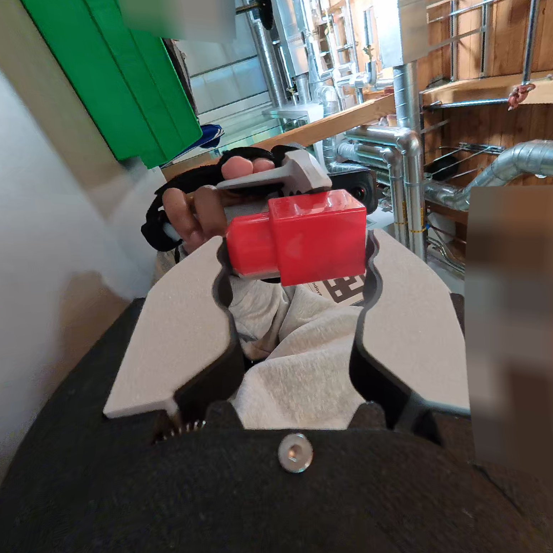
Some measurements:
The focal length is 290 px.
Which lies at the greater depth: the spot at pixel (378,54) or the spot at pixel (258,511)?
The spot at pixel (378,54).
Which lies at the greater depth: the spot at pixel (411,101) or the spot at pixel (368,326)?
The spot at pixel (411,101).
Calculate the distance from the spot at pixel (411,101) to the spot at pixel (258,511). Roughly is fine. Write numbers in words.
Three hundred seventeen centimetres.
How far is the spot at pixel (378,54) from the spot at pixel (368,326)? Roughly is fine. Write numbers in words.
Three hundred fifty-seven centimetres.
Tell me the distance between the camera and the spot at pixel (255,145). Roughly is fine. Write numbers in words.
Two hundred seventy-four centimetres.
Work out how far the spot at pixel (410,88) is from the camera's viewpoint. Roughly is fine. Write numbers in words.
Two hundred thirty-nine centimetres.
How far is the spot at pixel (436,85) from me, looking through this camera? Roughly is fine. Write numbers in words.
Two hundred eighty-two centimetres.
